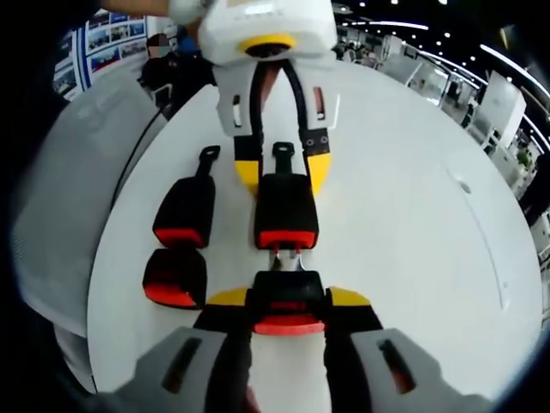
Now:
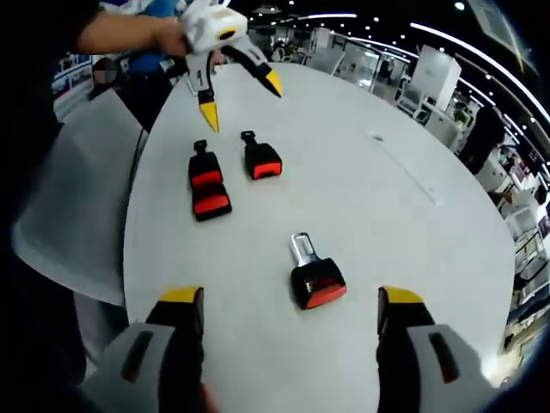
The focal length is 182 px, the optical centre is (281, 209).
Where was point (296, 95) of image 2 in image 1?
[367, 100]
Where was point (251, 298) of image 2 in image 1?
out of view
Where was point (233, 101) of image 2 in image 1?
[282, 95]
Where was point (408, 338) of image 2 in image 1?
on the gripper
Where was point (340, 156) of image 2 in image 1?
[421, 217]
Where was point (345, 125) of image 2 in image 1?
[427, 157]
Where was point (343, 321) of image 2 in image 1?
out of view
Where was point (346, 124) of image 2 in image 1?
[429, 156]
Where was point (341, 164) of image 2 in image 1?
[420, 237]
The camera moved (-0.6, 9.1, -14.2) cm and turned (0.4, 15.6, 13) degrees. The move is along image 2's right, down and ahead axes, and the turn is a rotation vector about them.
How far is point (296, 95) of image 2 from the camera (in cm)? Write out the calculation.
In image 1: (367, 100)
Lens distortion: too large to triangulate
Depth by eye ≈ 60.9 cm
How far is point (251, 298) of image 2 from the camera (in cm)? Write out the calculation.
In image 1: out of view, so can't triangulate
Depth by eye ≈ 18.1 cm
